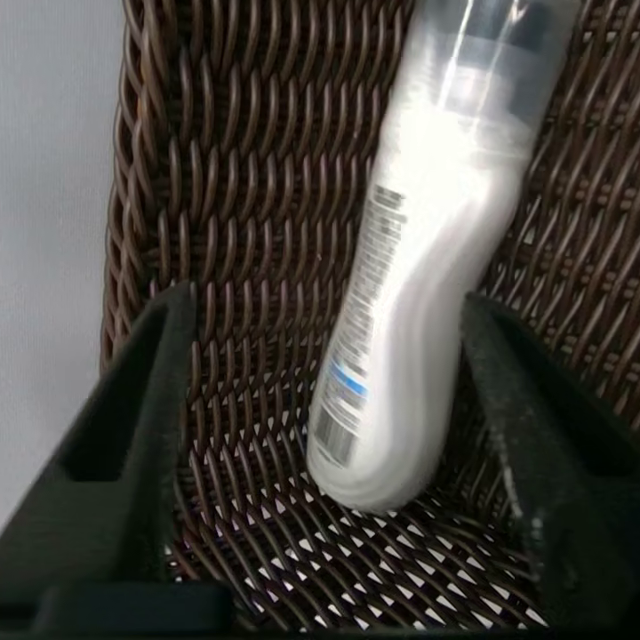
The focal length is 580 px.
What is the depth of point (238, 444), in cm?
20.2
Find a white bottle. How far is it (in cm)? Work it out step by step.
Pixel: (420, 293)
Opposite edges: (360, 224), (489, 261)
Size in the image = sqrt((489 - 360)**2 + (261 - 224)**2) = 134 px
Actual size ~ 3.6 cm
Distance from the camera = focal length * actual size / size in the image = 580 * 3.6 / 134 = 15.6 cm
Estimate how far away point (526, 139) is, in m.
0.144
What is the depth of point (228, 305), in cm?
17.6
